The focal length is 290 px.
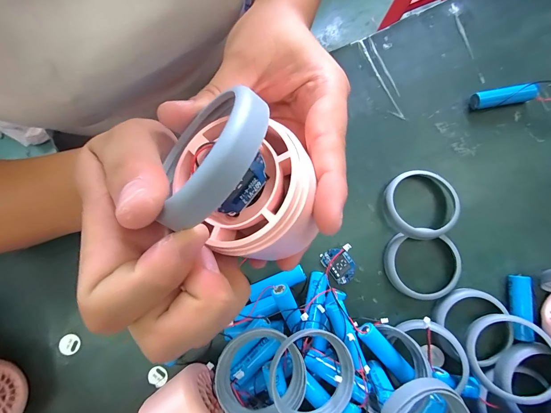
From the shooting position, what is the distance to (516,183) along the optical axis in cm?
25.1

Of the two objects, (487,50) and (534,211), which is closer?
(534,211)

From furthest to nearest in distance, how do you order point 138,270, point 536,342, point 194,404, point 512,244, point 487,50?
point 487,50
point 512,244
point 536,342
point 194,404
point 138,270

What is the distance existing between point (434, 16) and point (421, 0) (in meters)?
0.57

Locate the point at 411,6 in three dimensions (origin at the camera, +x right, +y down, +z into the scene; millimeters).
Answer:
(337, -497, 724)

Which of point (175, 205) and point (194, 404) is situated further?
point (194, 404)

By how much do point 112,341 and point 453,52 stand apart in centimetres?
39.7

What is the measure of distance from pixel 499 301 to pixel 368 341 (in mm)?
113

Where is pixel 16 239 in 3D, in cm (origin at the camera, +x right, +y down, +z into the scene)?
(-18.7, 2.4, 21.2)

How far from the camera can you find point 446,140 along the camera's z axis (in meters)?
0.26

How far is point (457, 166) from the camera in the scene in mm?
254

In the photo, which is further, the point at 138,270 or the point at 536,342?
the point at 536,342

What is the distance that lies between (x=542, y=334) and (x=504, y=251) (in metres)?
0.06

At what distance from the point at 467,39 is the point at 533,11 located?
0.228 ft

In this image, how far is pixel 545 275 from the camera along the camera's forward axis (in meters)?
0.23

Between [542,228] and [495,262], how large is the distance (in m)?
0.05

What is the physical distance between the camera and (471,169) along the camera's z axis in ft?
0.83

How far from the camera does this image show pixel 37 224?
0.698 feet

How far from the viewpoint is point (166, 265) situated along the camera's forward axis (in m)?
0.09

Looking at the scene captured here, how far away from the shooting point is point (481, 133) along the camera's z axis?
0.26 metres

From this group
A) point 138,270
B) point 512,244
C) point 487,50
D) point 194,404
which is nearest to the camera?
point 138,270

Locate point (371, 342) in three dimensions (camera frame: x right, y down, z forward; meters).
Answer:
(0.071, 0.101, 0.218)

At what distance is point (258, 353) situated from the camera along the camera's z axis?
0.722 feet
